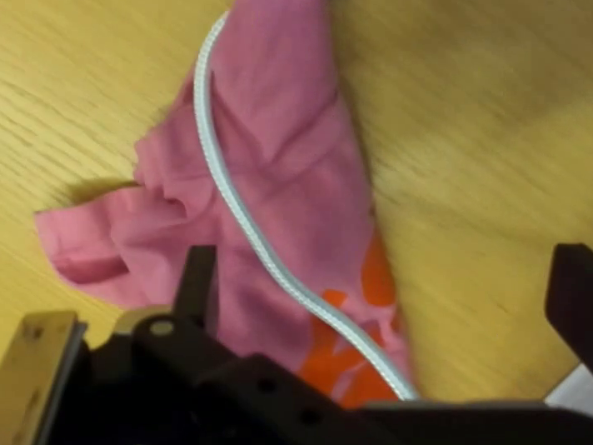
Question: Which is closer: the surface at <490, 350>, the surface at <333, 323>? Reply in plain English.
Answer: Closer: the surface at <333, 323>

Question: Which is closer: the pink cloth @ <279, 121>, the surface at <131, 169>? Reply in plain English.
Answer: Closer: the pink cloth @ <279, 121>

Question: Which is closer: the surface at <229, 372>, the surface at <241, 347>? Reply in plain English.
Answer: Closer: the surface at <229, 372>

Question: Distance of the surface at <227, 241> from camera < 60 centimetres?
Answer: Yes

Question: I'd like to know the distance between the surface at <333, 323> and the pink cloth @ <279, 121>. Use centimeters. Reply in plain English.
Answer: ~7.9 centimetres

Question: Find the distance between the surface at <510, 238> and the camera. Use centimeters. Reply in plain English.
Answer: It's roughly 25.7 centimetres from the lens.

Question: The surface at <131, 169> from the surface at <241, 347>, distance, in centimeters? Reply in plain English.
Answer: Best guess: 9.5 centimetres.

